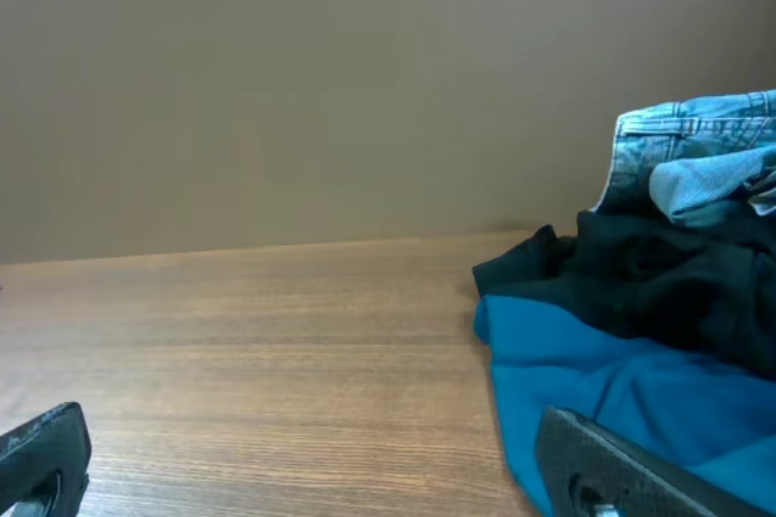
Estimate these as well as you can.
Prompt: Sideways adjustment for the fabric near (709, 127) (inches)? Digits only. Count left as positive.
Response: -11.0

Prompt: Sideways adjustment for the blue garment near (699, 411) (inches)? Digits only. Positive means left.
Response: -8.6

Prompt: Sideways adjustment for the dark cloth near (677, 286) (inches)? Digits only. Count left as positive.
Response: -8.8

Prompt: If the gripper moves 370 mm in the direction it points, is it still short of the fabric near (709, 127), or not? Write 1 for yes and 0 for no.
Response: 0

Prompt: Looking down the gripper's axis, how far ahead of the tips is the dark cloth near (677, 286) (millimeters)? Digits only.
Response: 187

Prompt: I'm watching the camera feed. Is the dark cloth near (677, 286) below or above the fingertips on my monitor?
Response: above

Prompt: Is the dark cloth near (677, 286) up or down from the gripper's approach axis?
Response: down

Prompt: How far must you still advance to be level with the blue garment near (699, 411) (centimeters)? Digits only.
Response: 13.7

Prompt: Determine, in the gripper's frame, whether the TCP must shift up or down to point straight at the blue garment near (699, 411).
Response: down

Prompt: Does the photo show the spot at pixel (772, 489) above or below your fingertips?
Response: below

